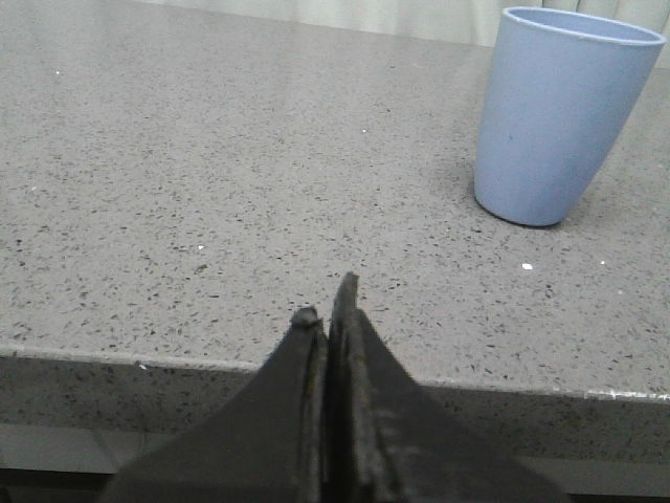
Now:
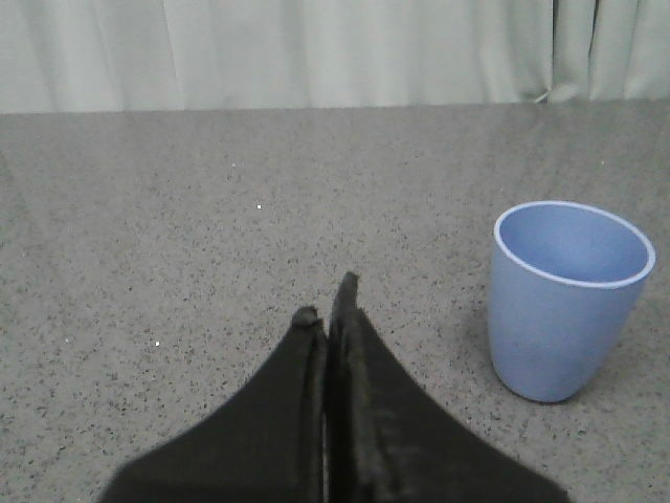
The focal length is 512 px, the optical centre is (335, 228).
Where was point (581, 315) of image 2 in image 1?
[588, 85]
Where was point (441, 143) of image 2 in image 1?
[428, 61]
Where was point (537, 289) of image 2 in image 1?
[546, 53]
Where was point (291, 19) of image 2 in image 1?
out of view
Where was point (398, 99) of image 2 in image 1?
[387, 28]
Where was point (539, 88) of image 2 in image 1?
hidden
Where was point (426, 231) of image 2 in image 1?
[410, 109]
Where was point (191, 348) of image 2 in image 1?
[149, 148]
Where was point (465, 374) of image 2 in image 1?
[445, 200]
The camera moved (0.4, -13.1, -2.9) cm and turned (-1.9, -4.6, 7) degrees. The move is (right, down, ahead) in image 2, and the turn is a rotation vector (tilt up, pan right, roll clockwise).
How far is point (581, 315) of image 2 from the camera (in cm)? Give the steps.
In image 1: (588, 85)
Lens distortion: small
Corrected for the turn = (588, 85) rotated by (1.9, 4.6, -7) degrees = (623, 26)
Parallax in y = 26 - 315 = -289 px
Pixels from centre = 26 - 228 = -202 px
Depth = (focal length × move down - pixels from centre × move ahead) / parallax = (512 × (-13.1) - (-202) × (-2.9)) / (-289) = (-6707.2 - 585.8) / (-289) = -7293 / (-289) = 25.2 cm
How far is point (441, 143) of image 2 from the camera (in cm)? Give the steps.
In image 1: (428, 61)
Lens distortion: small
Corrected for the turn = (428, 61) rotated by (1.9, 4.6, -7) degrees = (450, 26)
Parallax in y = 26 - 143 = -117 px
Pixels from centre = 26 - 228 = -202 px
Depth = (focal length × move down - pixels from centre × move ahead) / parallax = (512 × (-13.1) - (-202) × (-2.9)) / (-117) = (-6707.2 - 585.8) / (-117) = -7293 / (-117) = 62.3 cm
